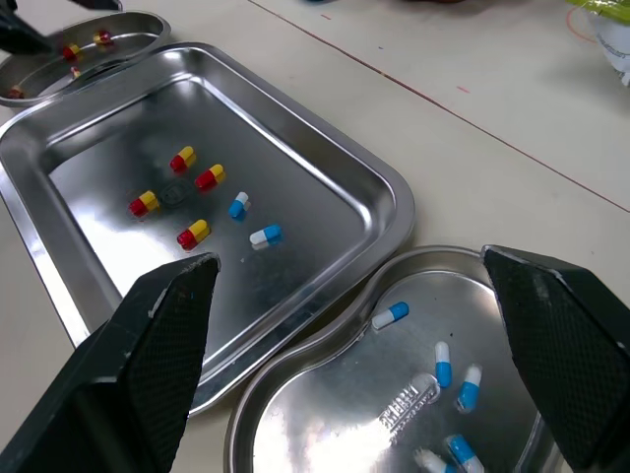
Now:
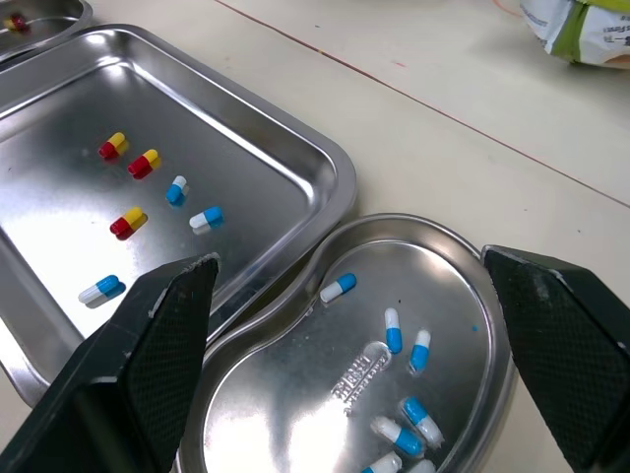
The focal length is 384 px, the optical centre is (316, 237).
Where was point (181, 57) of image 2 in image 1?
[250, 76]
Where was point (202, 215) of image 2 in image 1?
[262, 232]
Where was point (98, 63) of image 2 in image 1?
[173, 78]
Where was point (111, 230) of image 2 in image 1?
[178, 240]
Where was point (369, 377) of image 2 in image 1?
[416, 409]
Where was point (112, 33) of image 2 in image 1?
[187, 50]
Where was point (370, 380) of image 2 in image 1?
[417, 412]
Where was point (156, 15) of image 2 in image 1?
[227, 33]
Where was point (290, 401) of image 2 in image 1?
[337, 424]
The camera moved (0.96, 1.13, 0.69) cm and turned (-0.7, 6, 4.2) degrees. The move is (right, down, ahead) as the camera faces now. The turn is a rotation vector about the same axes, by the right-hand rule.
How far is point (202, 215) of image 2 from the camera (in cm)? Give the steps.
Same point in image 1: (262, 232)
Lens distortion: small
Corrected for the turn = (262, 232) rotated by (0.7, -6, -4.2) degrees = (220, 233)
Shift in x = 220 - 202 = 18 px
Pixels from centre = 220 - 316 = -96 px
Depth = (focal length * move right - pixels from centre * move ahead) / shift = (384 * 0.96 - (-96) * 0.69) / 18 = (368.64 - (-66.24)) / 18 = 434.88 / 18 = 24.2 cm
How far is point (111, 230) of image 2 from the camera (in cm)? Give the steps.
Same point in image 1: (178, 240)
Lens distortion: small
Corrected for the turn = (178, 240) rotated by (0.7, -6, -4.2) degrees = (131, 247)
Shift in x = 131 - 111 = 20 px
Pixels from centre = 131 - 316 = -185 px
Depth = (focal length * move right - pixels from centre * move ahead) / shift = (384 * 0.96 - (-185) * 0.69) / 20 = (368.64 - (-127.65)) / 20 = 496.29 / 20 = 24.8 cm
